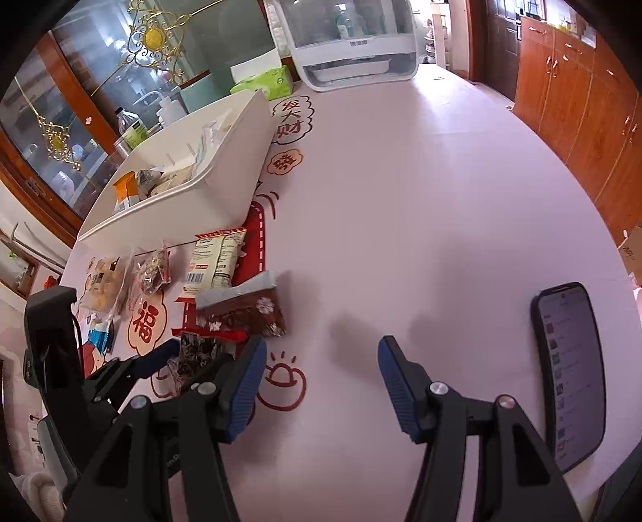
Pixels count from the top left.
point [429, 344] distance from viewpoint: 159mm
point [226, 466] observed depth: 144mm
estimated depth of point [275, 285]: 193mm
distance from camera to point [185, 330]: 198mm
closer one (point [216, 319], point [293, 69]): point [216, 319]
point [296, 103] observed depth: 400mm
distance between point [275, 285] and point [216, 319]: 59mm
